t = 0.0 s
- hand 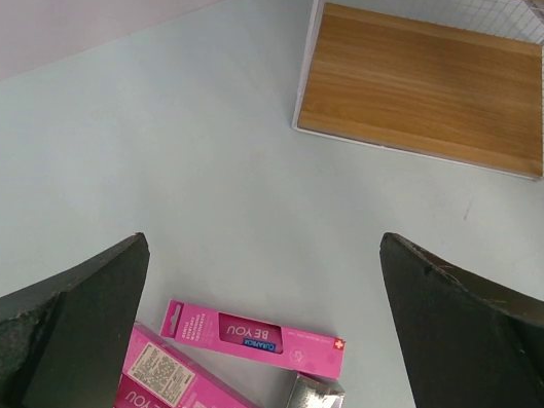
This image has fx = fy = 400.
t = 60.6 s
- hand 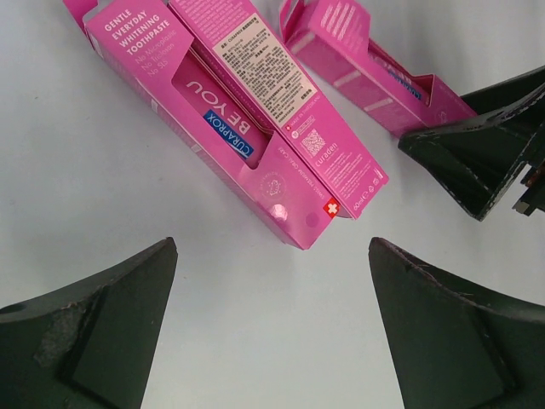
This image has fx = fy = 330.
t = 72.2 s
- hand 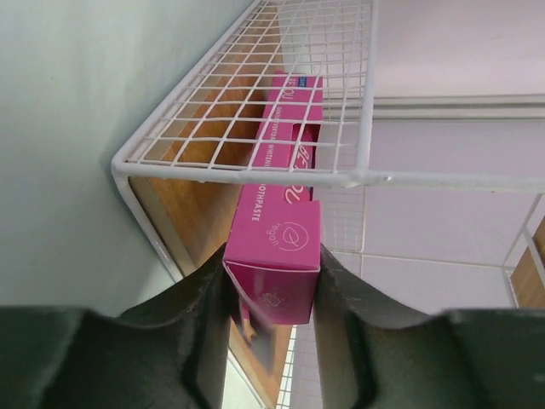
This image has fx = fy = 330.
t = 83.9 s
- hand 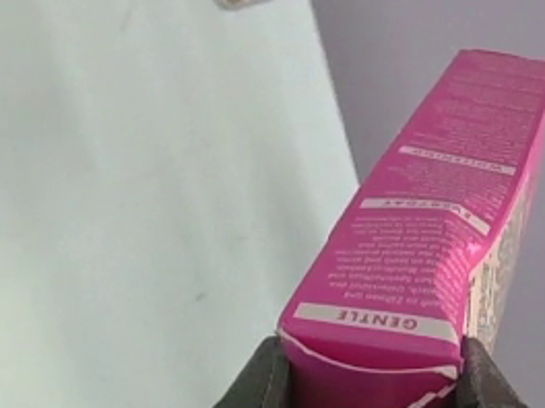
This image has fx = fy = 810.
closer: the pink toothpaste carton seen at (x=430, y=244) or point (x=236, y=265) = pink toothpaste carton seen at (x=430, y=244)
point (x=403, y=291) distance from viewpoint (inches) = 5.2
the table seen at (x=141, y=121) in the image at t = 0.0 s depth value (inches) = 18.7
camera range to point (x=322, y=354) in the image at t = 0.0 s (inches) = 14.9
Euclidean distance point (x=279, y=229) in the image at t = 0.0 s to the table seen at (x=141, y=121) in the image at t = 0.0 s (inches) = 8.2
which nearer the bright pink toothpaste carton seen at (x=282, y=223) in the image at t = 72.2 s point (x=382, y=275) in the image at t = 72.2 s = bright pink toothpaste carton seen at (x=282, y=223) in the image at t = 72.2 s
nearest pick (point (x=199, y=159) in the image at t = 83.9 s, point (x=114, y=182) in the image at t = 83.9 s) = point (x=114, y=182) in the image at t = 83.9 s
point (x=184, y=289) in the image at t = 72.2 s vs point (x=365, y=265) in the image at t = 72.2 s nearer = point (x=184, y=289) in the image at t = 72.2 s
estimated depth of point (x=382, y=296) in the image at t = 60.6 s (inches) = 5.2
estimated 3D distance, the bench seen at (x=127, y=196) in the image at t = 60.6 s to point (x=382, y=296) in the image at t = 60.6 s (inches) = 5.6
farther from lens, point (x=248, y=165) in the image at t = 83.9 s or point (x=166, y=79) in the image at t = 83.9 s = point (x=248, y=165) in the image at t = 83.9 s
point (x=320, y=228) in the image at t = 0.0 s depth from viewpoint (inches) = 17.6
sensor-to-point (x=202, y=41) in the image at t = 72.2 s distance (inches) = 6.2
